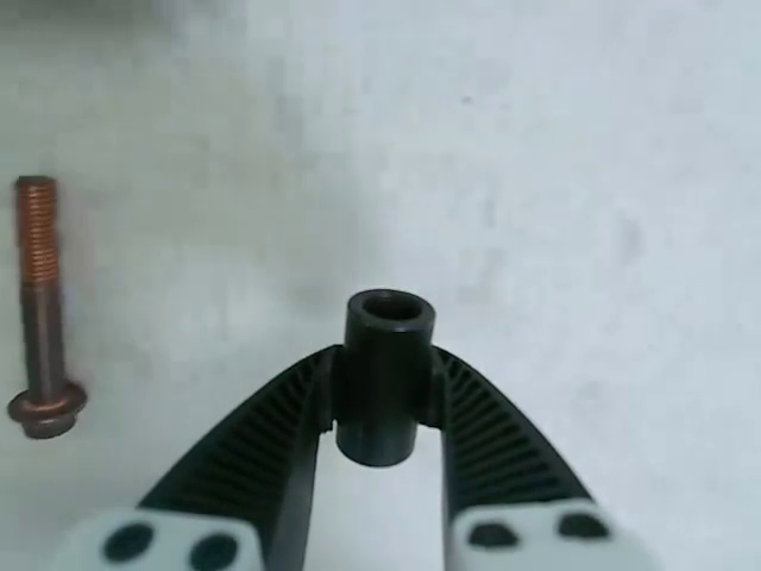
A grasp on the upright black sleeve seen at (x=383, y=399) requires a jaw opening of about 2.1 centimeters.
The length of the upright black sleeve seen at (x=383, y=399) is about 4.0 centimeters.
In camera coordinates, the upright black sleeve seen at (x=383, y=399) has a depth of 11.6 centimeters.
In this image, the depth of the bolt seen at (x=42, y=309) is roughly 14.6 centimeters.
